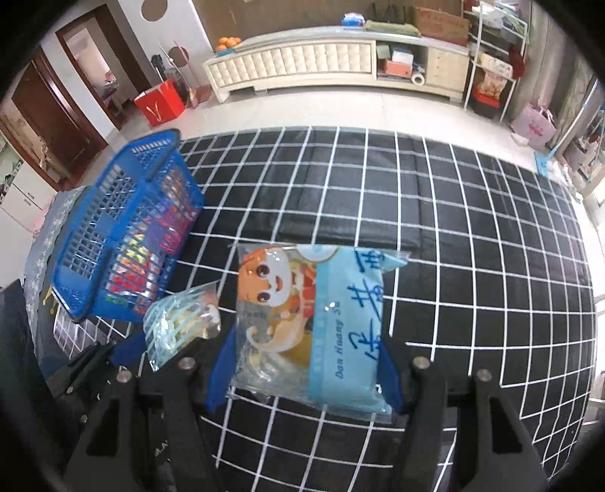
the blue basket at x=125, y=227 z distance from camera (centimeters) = 17.9
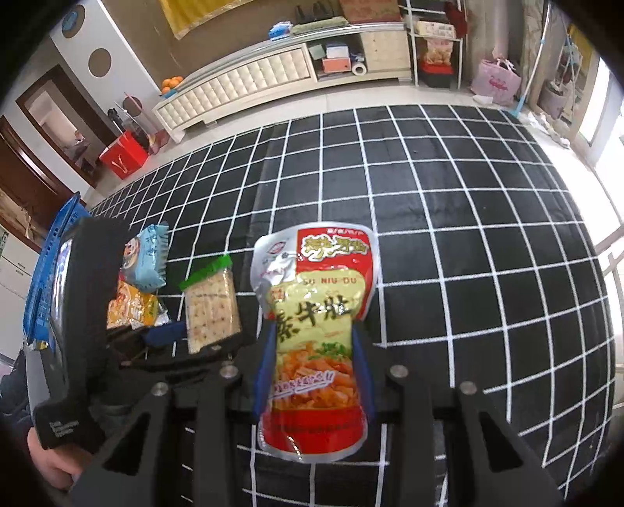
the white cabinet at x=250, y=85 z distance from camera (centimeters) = 109.7
